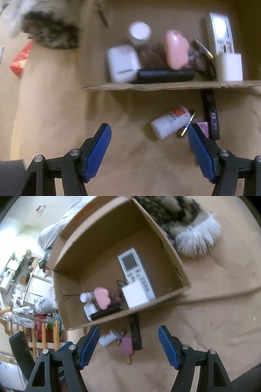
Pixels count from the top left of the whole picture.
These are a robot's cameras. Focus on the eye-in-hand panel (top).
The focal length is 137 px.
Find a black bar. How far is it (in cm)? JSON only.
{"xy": [165, 75], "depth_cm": 18.1}
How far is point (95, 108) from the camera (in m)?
0.175
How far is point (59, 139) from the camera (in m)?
0.154
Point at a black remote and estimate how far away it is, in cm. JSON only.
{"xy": [212, 115], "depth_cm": 18.7}
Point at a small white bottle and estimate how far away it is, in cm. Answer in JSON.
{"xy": [170, 122], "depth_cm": 16.1}
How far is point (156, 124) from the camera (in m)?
0.161
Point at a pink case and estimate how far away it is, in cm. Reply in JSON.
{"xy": [177, 49], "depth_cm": 17.4}
